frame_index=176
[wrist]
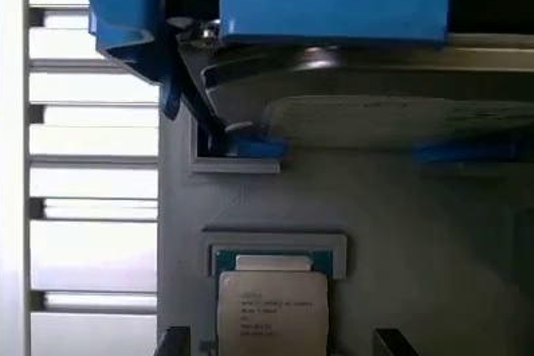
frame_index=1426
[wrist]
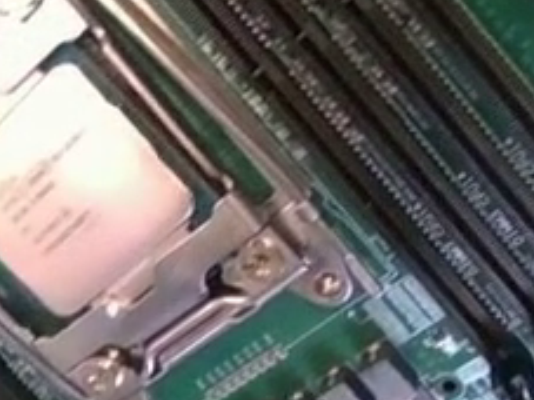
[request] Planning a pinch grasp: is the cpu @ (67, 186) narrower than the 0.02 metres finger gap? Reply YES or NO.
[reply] NO
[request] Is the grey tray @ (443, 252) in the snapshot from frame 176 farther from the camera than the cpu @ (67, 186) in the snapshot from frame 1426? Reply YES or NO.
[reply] YES
